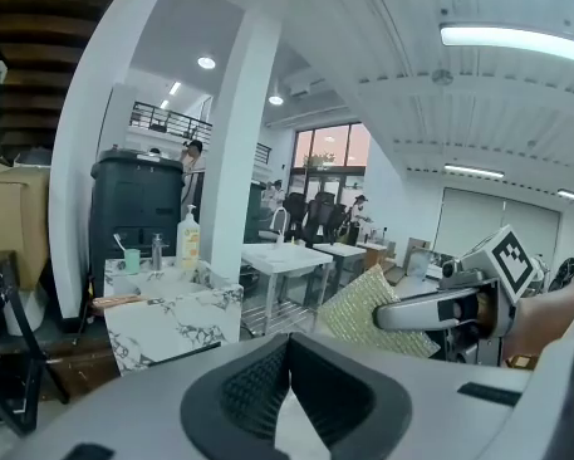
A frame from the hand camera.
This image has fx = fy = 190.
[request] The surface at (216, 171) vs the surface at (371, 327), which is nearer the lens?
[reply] The surface at (371, 327), it seems.
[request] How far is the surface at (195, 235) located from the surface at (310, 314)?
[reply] Just about 1.61 m.
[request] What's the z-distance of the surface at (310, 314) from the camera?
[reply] Somewhere near 1.99 m.
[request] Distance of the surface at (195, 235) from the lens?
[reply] Approximately 0.87 m.
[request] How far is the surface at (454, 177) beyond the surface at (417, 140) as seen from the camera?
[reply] 1.27 m, approximately.
